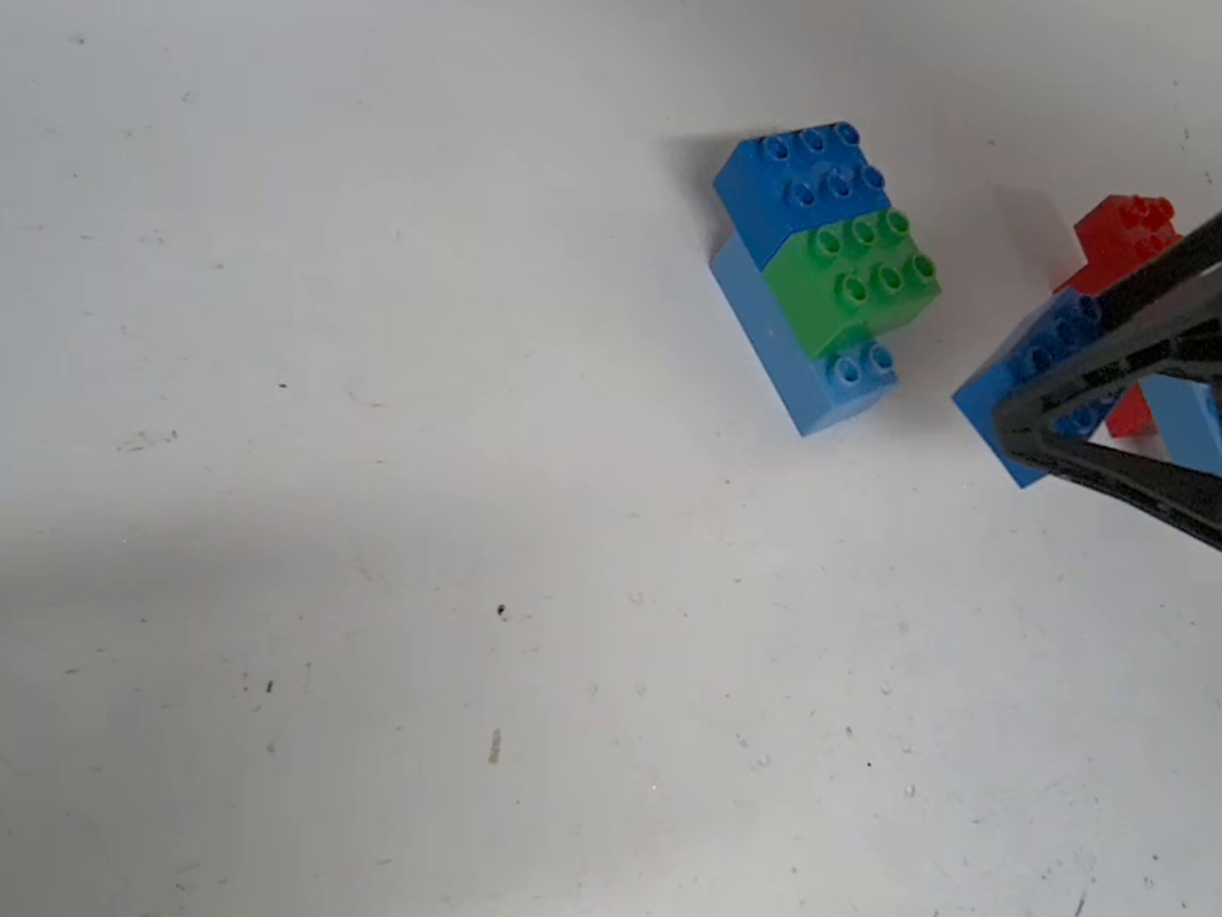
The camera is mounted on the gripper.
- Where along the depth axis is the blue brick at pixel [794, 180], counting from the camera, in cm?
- 30.6 cm.
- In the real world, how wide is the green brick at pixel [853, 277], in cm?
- 3.5 cm.
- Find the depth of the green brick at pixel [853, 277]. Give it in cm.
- 29.7 cm.
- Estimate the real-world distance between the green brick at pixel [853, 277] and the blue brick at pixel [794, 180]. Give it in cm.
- 3.6 cm.
